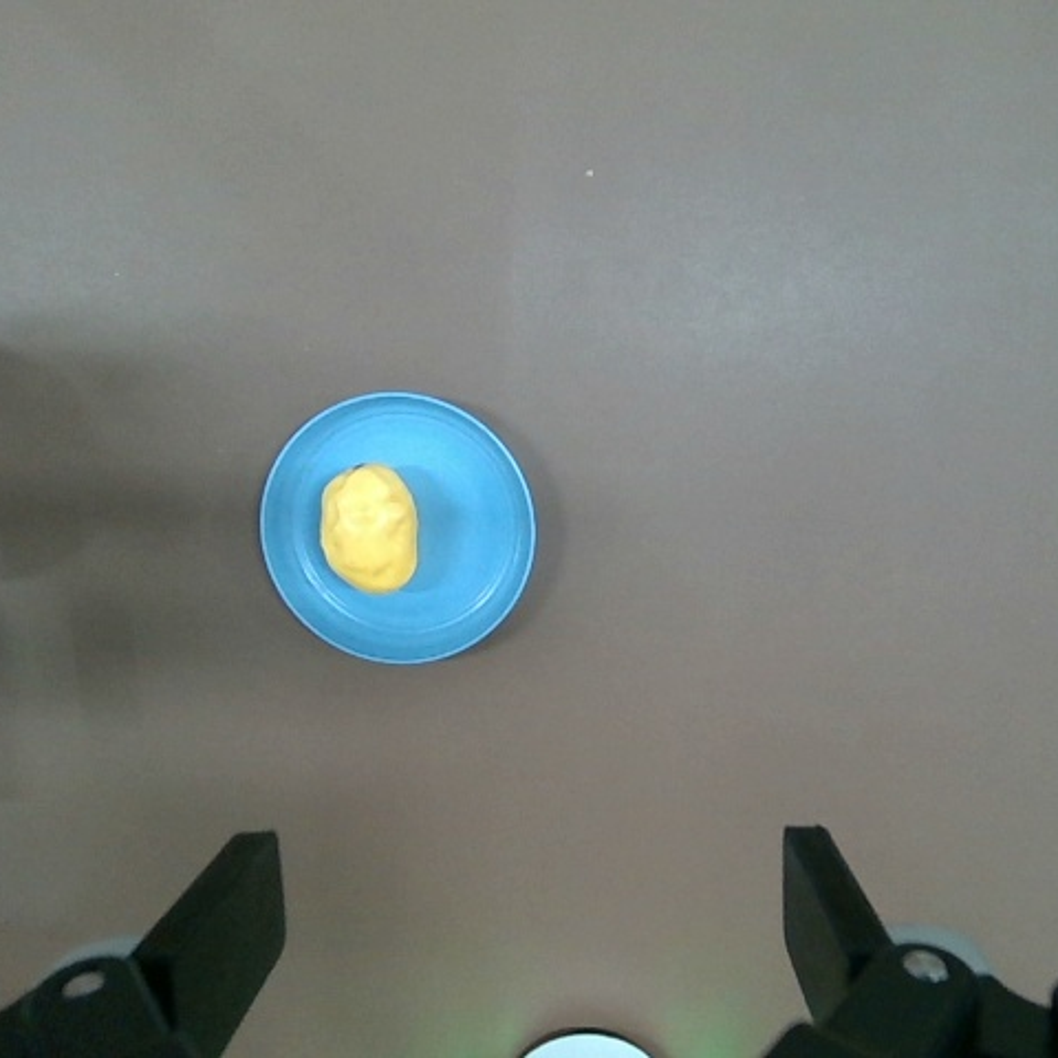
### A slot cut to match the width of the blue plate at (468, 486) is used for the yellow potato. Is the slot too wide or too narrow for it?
too wide

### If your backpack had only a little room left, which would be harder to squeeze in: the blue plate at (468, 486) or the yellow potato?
the blue plate

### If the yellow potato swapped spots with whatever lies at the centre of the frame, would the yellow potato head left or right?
right

